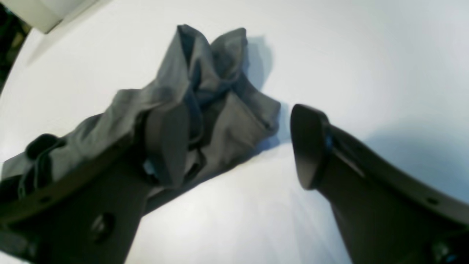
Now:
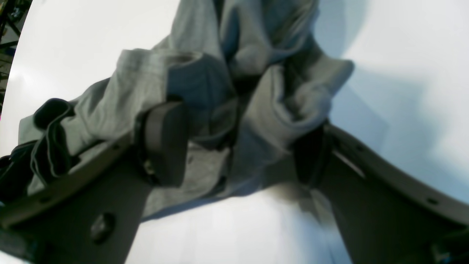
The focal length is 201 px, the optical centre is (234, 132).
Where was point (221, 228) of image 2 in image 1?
[193, 210]
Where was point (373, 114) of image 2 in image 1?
[285, 114]
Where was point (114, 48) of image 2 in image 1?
[104, 94]
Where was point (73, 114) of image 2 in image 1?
[63, 144]
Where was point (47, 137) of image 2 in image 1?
[36, 166]
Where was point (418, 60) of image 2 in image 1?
[304, 83]
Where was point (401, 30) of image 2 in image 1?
[294, 69]
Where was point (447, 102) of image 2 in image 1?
[320, 102]
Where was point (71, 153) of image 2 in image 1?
[58, 178]
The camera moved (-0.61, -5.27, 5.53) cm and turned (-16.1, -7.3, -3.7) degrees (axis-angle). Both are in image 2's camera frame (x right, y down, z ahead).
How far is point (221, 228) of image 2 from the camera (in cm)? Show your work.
Match in image 1: (193, 210)
Lens distortion: small
Without the rotation = (193, 210) rotated by (16.1, 7.3, 3.7) degrees = (218, 147)
Parallax in y = 147 - 228 = -81 px
Pixels from centre = 147 - 132 = 15 px
Depth = (focal length · move down - pixels from centre · move ahead) / parallax = (201 · (-5.27) - 15 · 5.53) / (-81) = (-1059.27 - 82.95) / (-81) = -1142.22 / (-81) = 14.1 cm
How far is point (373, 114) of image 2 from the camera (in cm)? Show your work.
Match in image 1: (285, 114)
Lens distortion: small
Without the rotation = (285, 114) rotated by (16.1, 7.3, 3.7) degrees = (321, 56)
Parallax in y = 56 - 114 = -58 px
Pixels from centre = 56 - 132 = -76 px
Depth = (focal length · move down - pixels from centre · move ahead) / parallax = (201 · (-5.27) - (-76) · 5.53) / (-58) = (-1059.27 - (-420.28)) / (-58) = -638.99 / (-58) = 11.0 cm
